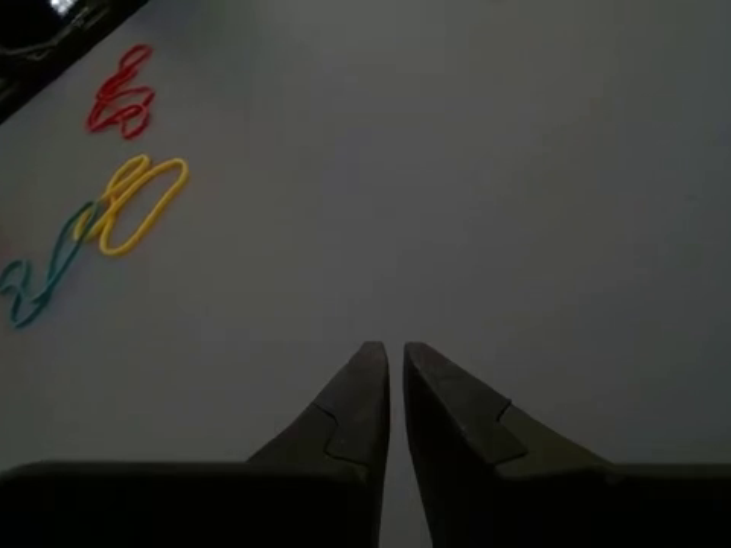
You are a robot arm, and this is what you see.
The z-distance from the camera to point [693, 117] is 6.3 inches.
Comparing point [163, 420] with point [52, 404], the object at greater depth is point [52, 404].
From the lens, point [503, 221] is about 6.7 inches away.
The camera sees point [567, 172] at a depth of 6.7 inches.
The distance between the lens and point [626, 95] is 7.0 inches.
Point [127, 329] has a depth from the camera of 8.9 inches.
